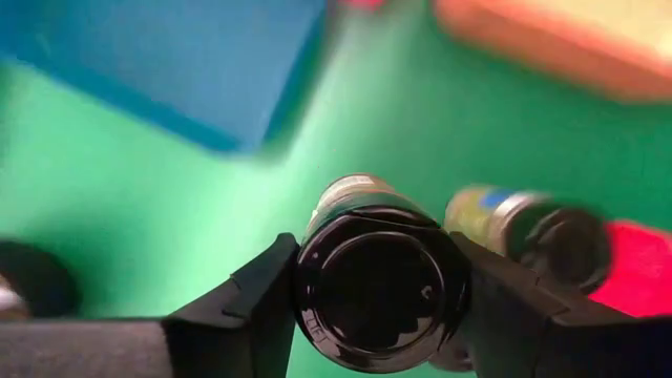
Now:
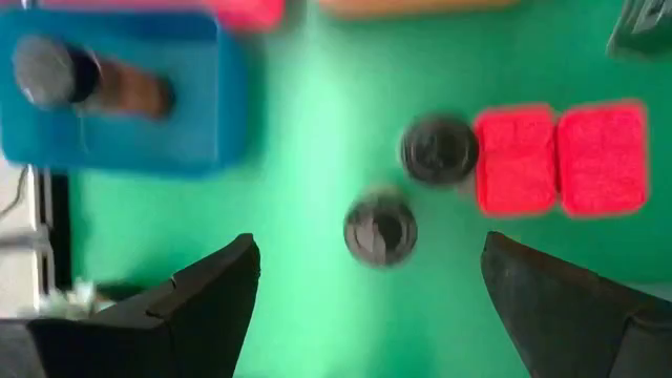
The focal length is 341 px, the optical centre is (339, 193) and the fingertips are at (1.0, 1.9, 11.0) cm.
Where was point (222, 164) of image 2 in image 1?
[256, 149]
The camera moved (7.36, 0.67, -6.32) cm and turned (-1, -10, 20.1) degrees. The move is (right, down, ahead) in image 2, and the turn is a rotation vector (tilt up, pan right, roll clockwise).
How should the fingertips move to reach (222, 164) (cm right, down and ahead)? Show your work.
Match in image 1: (256, 149)
Lens distortion: small
Without the rotation = (256, 149) rotated by (1, 10, -20.1) degrees = (305, 165)
Parallax in x = 305 − 222 = 83 px
Pixels from centre = 305 − 339 = -34 px
Depth = (focal length × move right − pixels from centre × move ahead) ÷ parallax = (341 × 7.36 − (-34) × (-6.32)) ÷ 83 = (2509.76 − 214.88) ÷ 83 = 2294.88 ÷ 83 = 27.6 cm
Right of the camera = (x − centre x) × depth ÷ focal length = (222 − 339) × 27.6 ÷ 341 = -9.5 cm
Down from the camera = (y − centre y) × depth ÷ focal length = (164 − 193) × 27.6 ÷ 341 = -2.3 cm
From the fingertips = (right, down, depth) − fingertips = (-9.5, -2.3, 27.6) − (1.0, 1.9, 11.0) = (-10.5, -4.2, 16.6) cm
Would closing now pinch that exact spot? no
